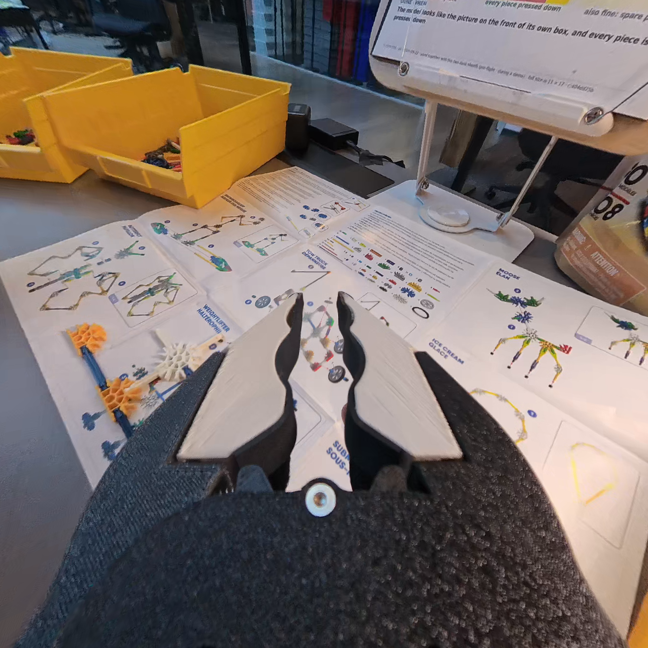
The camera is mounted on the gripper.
Depth-wise, the large unfolded instruction sheet at pixel (350, 266) or the black power adapter at pixel (329, 133): which comes first?
(a) the black power adapter
(b) the large unfolded instruction sheet
b

How far back from the lens is the cardboard-coloured tub at pixel (603, 252)?
(a) 30.8 centimeters
(b) 64.6 centimeters
a

dist the document stand at pixel (466, 210) to the large unfolded instruction sheet at pixel (350, 266)?
(a) 3.1 centimeters
(b) 24.2 centimeters
(c) 6.1 centimeters
(d) 12.2 centimeters
b

